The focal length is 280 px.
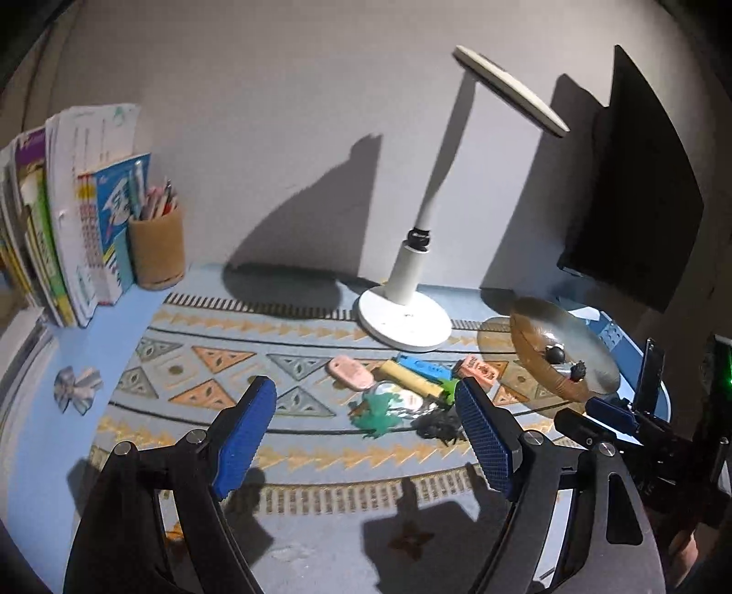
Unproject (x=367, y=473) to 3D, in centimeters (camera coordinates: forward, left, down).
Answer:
(23.6, -0.4, 16.2)

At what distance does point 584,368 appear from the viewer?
0.375 m

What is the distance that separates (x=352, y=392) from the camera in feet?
1.042

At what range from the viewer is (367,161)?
0.400 m

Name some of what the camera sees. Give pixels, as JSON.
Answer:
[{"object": "crumpled wrapper", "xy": [77, 387]}]

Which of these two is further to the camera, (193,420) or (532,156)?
(532,156)

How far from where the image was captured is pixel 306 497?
201 millimetres

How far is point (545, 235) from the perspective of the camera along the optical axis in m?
0.520

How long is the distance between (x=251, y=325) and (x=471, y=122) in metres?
0.473

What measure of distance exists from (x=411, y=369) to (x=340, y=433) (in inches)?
5.24

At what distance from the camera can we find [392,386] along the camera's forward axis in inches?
12.57

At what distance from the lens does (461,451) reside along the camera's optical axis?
0.902 ft

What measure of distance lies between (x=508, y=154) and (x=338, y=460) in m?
0.541

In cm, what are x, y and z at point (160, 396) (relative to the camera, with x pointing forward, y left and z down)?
(23.5, 21.9, 9.9)

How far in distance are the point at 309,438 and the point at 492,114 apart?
54.9 centimetres

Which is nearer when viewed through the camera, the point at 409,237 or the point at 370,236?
the point at 409,237

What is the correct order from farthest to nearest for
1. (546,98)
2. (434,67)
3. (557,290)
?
1. (557,290)
2. (546,98)
3. (434,67)

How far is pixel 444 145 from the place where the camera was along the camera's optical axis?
33.3 centimetres
